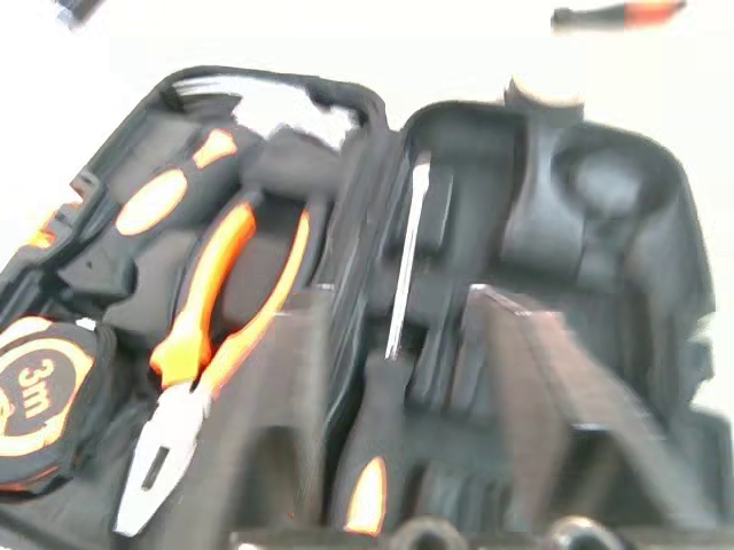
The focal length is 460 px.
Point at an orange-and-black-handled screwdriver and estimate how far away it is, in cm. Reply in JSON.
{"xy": [185, 195], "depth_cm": 21.2}
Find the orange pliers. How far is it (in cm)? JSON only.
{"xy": [166, 444], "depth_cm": 15.2}
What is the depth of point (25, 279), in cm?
19.0
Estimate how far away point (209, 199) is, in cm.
21.7
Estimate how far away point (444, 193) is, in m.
0.218
